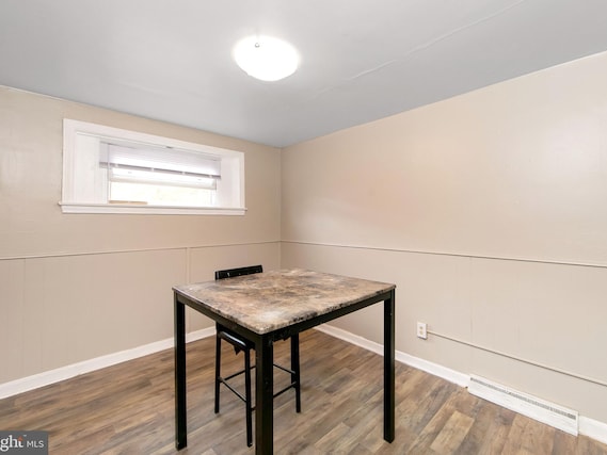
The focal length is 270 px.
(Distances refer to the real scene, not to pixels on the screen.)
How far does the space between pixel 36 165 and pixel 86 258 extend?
2.55ft

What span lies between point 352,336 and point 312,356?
1.70 feet

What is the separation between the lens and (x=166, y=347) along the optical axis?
2.73 meters

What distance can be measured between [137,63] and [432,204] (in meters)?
2.30

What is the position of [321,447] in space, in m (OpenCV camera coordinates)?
(0.11, 1.23, 1.52)

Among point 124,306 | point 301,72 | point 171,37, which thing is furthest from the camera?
point 124,306

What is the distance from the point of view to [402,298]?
2.43m

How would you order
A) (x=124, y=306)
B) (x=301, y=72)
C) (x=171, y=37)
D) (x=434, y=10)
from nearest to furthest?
1. (x=434, y=10)
2. (x=171, y=37)
3. (x=301, y=72)
4. (x=124, y=306)

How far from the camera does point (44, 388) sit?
2.12 m

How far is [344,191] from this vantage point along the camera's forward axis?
9.63 ft

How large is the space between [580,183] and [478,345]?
4.17 feet

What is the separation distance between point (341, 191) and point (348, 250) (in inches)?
25.7

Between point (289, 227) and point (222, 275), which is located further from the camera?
point (289, 227)

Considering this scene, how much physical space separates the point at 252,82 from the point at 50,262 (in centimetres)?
206

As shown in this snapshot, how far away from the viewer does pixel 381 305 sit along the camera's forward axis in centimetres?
257

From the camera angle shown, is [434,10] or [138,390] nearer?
[434,10]

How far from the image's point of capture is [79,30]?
1432mm

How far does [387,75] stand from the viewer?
1.80 metres

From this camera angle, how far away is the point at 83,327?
7.65 feet

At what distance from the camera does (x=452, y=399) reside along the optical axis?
1893 mm

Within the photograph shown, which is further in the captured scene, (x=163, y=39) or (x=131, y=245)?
(x=131, y=245)

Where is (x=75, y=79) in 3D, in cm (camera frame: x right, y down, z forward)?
(-154, -100, 192)

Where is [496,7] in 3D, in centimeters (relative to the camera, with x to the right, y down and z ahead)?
(88, -100, 120)
